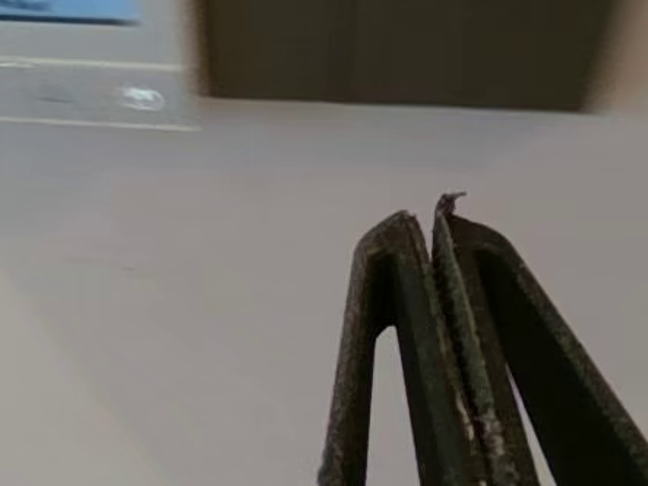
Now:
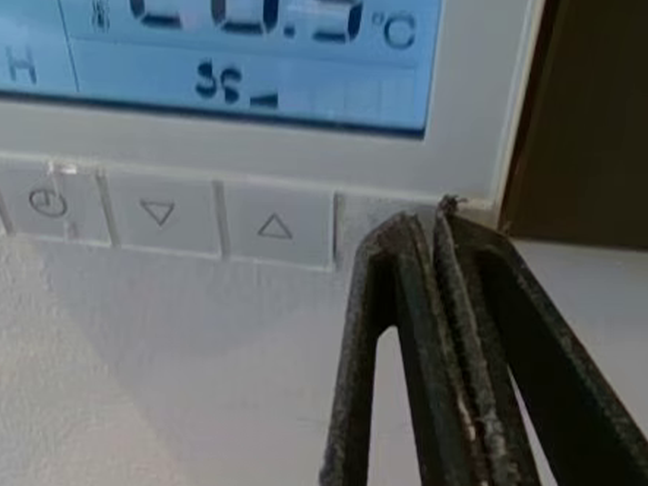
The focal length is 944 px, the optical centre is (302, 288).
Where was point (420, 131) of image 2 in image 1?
[137, 22]
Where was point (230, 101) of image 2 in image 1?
[13, 8]
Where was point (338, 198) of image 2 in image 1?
[93, 69]
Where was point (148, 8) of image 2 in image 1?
out of view
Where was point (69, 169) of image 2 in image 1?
out of view
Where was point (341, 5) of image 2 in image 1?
out of view
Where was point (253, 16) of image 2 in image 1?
out of view
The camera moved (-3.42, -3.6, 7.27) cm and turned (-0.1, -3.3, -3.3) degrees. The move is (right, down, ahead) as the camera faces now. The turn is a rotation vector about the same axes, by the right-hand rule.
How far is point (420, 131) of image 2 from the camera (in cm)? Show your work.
In image 1: (137, 22)
Lens distortion: small
With the camera's turn undone = (137, 22) rotated by (0.1, 3.3, 3.3) degrees = (208, 15)
Parallax in x = 208 - 420 = -212 px
Pixels from centre = 208 - 302 = -94 px
Depth = (focal length * move right - pixels from centre * move ahead) / parallax = (944 * (-3.42) - (-94) * 7.27) / (-212) = (-3228.48 - (-683.38)) / (-212) = -2545.1 / (-212) = 12.0 cm
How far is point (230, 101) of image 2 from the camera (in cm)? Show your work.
In image 1: (13, 8)
Lens distortion: small
With the camera's turn undone = (13, 8) rotated by (0.1, 3.3, 3.3) degrees = (88, -4)
Parallax in x = 88 - 230 = -142 px
Pixels from centre = 88 - 302 = -214 px
Depth = (focal length * move right - pixels from centre * move ahead) / parallax = (944 * (-3.42) - (-214) * 7.27) / (-142) = (-3228.48 - (-1555.78)) / (-142) = -1672.7 / (-142) = 11.8 cm
